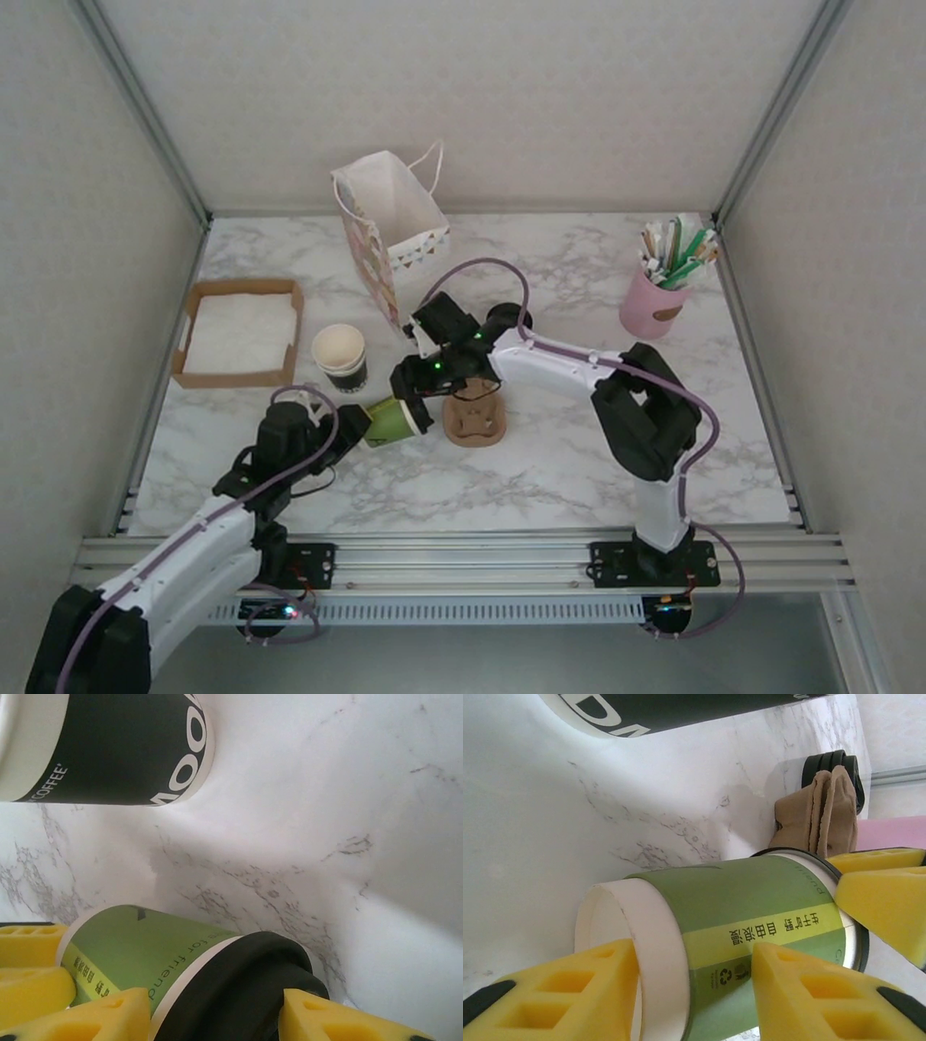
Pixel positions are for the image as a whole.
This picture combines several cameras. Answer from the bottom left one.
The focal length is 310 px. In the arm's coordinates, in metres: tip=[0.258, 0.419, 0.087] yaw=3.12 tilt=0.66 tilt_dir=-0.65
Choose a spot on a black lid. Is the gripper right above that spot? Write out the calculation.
Black lid: pixel (250, 1008)
Spot straight below the gripper: (212, 1004)
Gap right in the image ≈ 0.013 m
Gap up in the image ≈ 0.003 m
Image right, in the arm's axes = (cos(yaw), sin(yaw)) = (cos(3.12), sin(3.12)) = (-1.000, 0.022)
Image up, in the arm's axes = (-sin(yaw), cos(yaw)) = (-0.022, -1.000)
Move = gap right · image right + gap up · image up = 0.013 · (-1.000, 0.022) + 0.003 · (-0.022, -1.000) = (-0.013, -0.003) m
Goal = tip + move = (0.258, 0.419) + (-0.013, -0.003) = (0.245, 0.416) m
Length of the move = √((-0.013)² + (-0.003)²) = 0.013 m
Lined up (within 0.02 m)? 0.013 < 0.02, so yes
